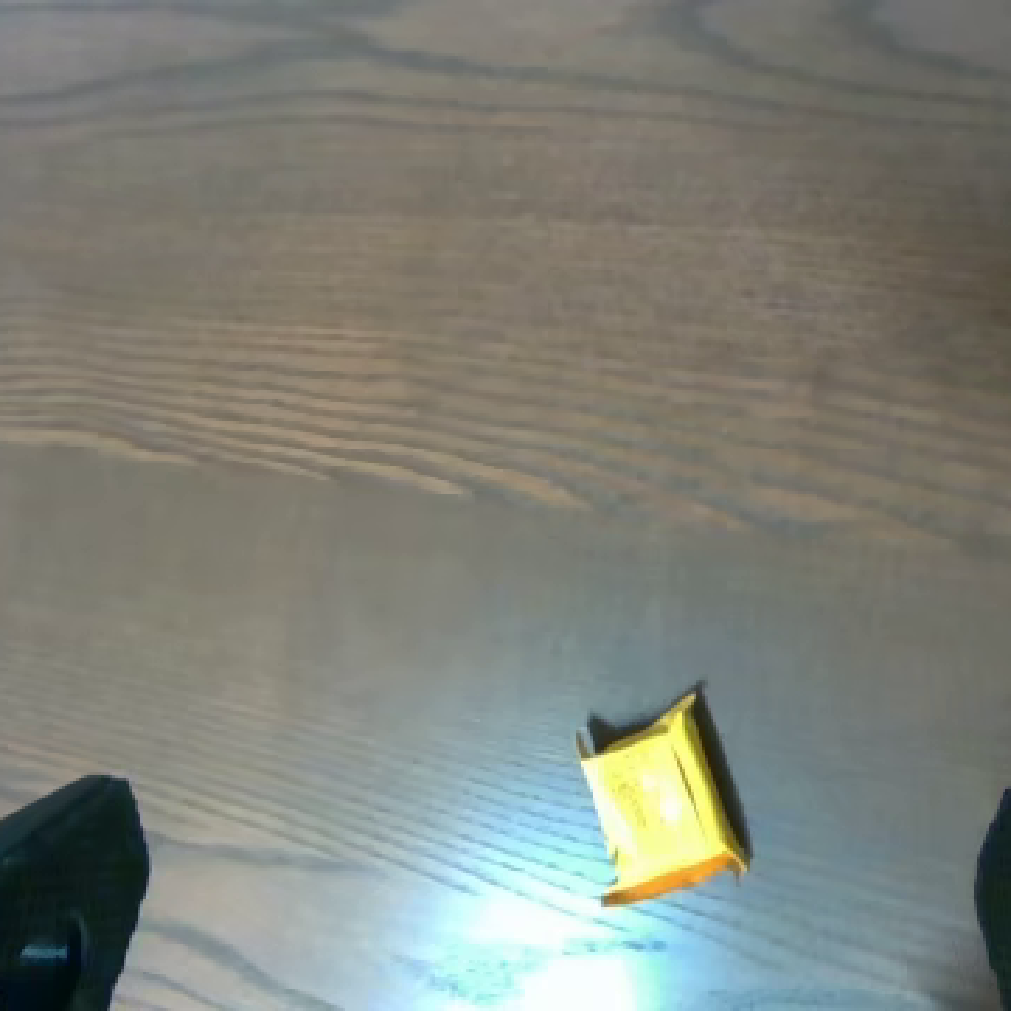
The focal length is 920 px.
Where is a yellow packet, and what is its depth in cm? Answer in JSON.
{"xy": [669, 832], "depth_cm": 37.0}
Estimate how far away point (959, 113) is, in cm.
40.8
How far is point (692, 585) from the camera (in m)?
0.408
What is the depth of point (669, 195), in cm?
43.9
